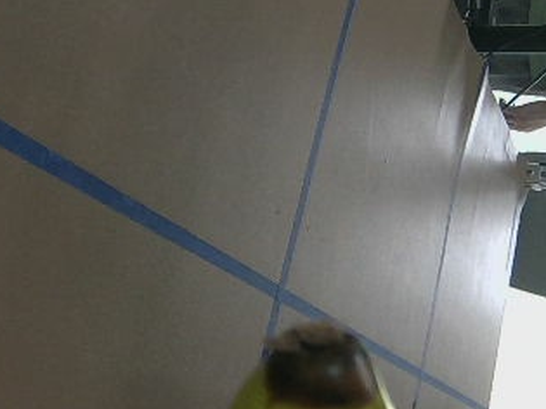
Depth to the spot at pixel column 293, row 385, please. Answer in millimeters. 139 millimeters
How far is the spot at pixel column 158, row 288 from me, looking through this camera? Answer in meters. 0.461 meters
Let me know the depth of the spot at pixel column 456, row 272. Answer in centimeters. 102.7 centimeters
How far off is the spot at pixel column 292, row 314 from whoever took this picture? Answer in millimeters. 621 millimeters
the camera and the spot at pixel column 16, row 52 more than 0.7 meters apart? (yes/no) no
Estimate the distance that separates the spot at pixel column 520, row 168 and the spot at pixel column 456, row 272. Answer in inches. 13.7 inches
